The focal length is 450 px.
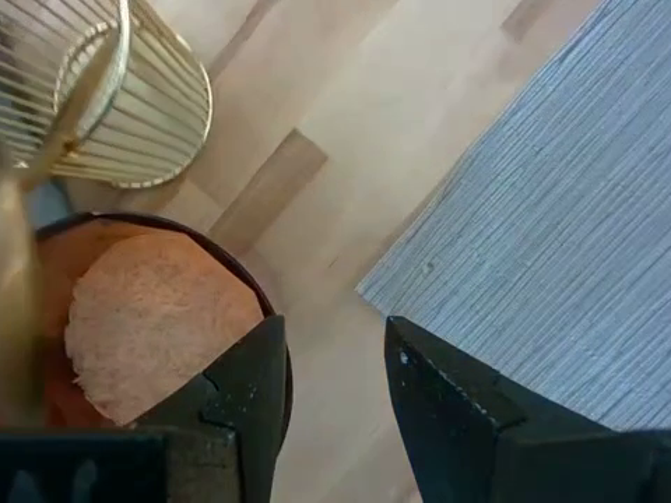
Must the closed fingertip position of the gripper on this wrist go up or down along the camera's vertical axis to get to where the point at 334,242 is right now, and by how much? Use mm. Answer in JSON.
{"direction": "up", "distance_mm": 25}

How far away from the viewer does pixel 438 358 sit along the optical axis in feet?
0.27

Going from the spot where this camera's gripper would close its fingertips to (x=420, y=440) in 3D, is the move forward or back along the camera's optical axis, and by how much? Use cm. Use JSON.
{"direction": "back", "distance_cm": 2.5}

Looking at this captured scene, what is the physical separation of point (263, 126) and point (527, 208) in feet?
0.43

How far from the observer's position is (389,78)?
8.45 inches

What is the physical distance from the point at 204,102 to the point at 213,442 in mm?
195

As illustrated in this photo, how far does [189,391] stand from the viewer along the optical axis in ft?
0.22

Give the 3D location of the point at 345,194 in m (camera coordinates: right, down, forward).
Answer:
(0.004, -0.027, 0.219)

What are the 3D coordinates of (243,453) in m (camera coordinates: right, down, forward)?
(-0.013, 0.028, 0.060)

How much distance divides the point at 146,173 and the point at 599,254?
214mm

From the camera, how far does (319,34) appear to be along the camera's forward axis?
212 mm

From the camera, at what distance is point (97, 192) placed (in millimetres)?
216

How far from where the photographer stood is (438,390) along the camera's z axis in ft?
0.25

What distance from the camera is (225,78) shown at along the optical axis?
0.21 meters

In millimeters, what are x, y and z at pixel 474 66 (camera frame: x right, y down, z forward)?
(63, -85, 215)

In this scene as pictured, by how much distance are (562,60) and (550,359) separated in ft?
0.46

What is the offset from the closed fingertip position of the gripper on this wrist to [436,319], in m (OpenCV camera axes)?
(0.048, 0.013, 0.114)

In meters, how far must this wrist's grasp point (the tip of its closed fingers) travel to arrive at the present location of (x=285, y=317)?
0.12

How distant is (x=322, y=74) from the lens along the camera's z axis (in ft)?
0.70

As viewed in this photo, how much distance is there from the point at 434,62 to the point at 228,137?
0.10 meters

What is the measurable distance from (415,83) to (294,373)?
0.15 m

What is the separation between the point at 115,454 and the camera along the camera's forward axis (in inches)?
1.33
